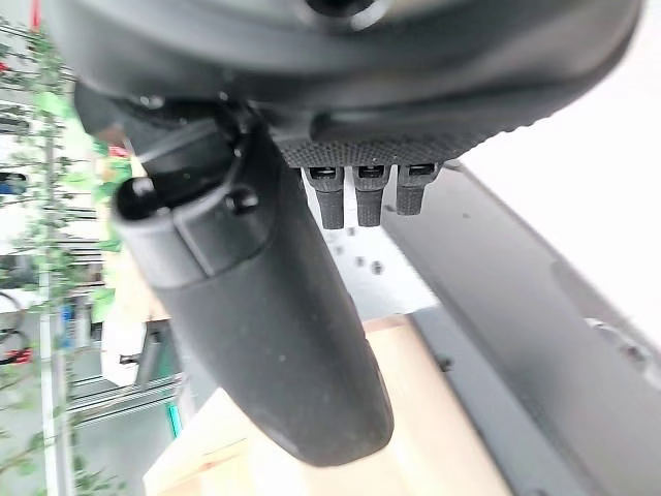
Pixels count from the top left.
Can you tell how far the point at (502, 456) is from the camera? Reply in plain English.
Somewhere near 214 mm.
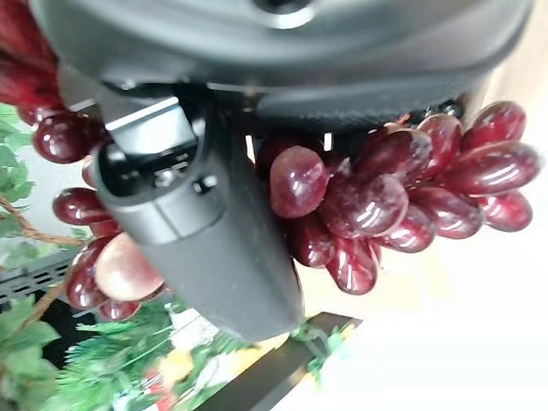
Can you tell how far the point at (375, 216) is from the camera? Reply in plain English.
Somewhere near 75 mm.
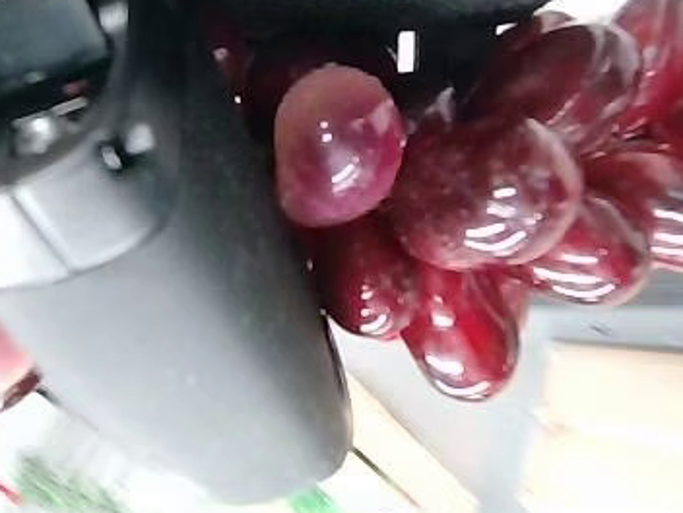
Can you tell how far the point at (662, 65) is from the camera? Reply in plain English.
Somewhere near 110 mm.
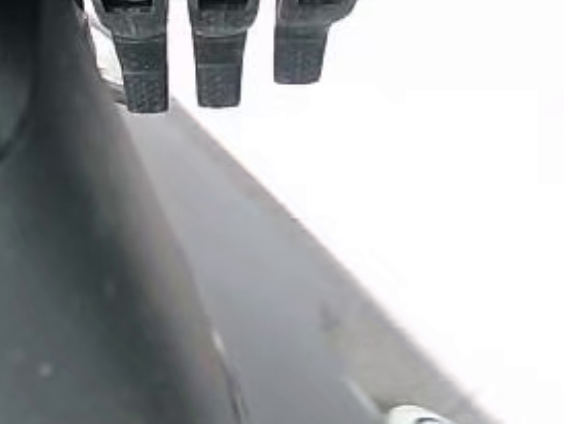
Can you tell how far the point at (1, 381) is from the camera? Reply in plain English.
Somewhere near 69 mm.
